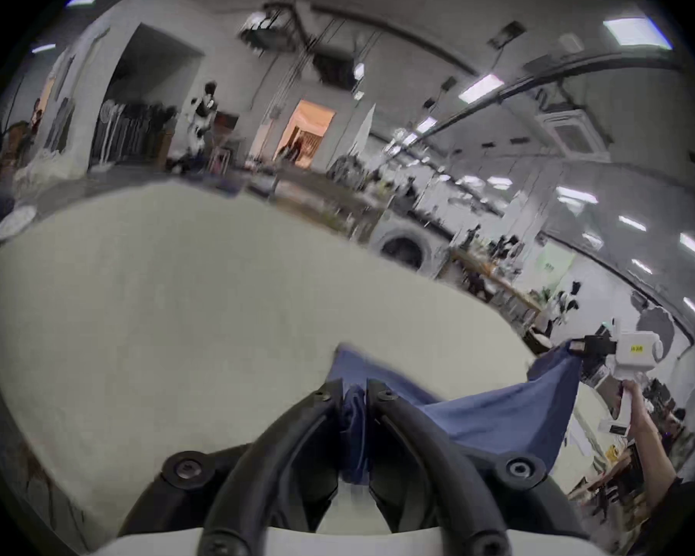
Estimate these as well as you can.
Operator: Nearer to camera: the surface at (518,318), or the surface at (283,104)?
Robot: The surface at (518,318)
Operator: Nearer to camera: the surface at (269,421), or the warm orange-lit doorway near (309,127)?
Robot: The surface at (269,421)
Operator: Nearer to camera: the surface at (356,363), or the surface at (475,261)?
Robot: The surface at (356,363)
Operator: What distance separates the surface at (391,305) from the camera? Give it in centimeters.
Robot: 67.9cm
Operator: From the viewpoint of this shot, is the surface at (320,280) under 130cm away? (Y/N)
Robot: Y
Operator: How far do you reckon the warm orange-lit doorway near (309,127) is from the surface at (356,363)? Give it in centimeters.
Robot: 681.2cm
